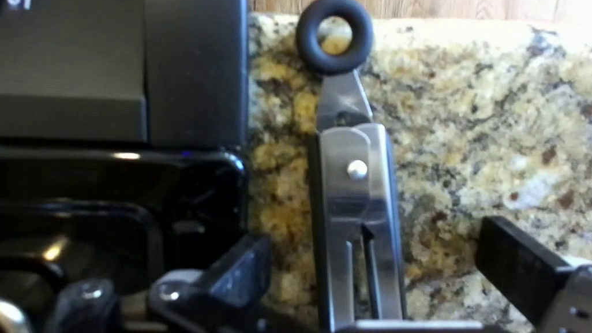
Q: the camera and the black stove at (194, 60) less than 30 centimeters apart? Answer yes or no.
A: yes
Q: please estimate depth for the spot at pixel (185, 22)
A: The depth is 12.7 centimeters.
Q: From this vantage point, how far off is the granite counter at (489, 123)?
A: Approximately 15.0 centimeters.
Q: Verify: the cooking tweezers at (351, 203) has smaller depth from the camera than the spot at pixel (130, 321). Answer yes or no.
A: no
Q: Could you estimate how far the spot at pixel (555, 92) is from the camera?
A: Approximately 14.9 centimeters.
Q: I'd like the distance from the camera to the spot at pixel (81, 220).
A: 13.7 centimeters.
